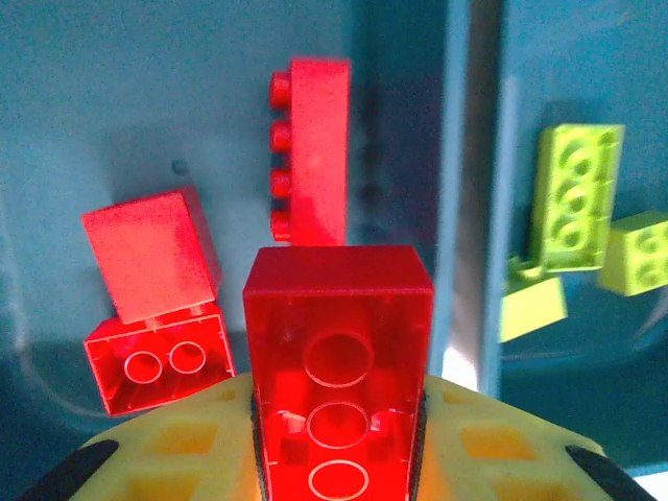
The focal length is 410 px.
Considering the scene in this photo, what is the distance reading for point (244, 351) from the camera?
17.3 cm

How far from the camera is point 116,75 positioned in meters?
0.144

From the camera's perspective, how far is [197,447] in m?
0.063

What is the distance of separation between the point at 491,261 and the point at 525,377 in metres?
0.113

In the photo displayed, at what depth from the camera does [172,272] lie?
132mm

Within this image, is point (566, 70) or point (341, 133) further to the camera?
point (566, 70)

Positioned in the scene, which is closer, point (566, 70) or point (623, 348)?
point (566, 70)

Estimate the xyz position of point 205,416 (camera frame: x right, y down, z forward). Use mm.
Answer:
(-22, 29, 70)

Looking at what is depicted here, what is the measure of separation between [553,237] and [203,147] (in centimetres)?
15.5

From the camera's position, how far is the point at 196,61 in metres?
0.148

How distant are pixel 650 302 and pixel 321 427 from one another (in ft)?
0.705

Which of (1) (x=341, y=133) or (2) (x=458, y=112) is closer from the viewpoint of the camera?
(2) (x=458, y=112)

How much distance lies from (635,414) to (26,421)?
250 millimetres

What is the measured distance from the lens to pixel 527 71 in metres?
0.173

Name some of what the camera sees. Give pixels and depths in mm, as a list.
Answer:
- red lego [339, 346]: 72 mm

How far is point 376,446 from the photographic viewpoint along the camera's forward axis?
0.080 metres

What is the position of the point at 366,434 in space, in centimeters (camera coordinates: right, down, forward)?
(0.6, 3.6, 7.9)

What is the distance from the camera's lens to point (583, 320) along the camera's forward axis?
20.7cm
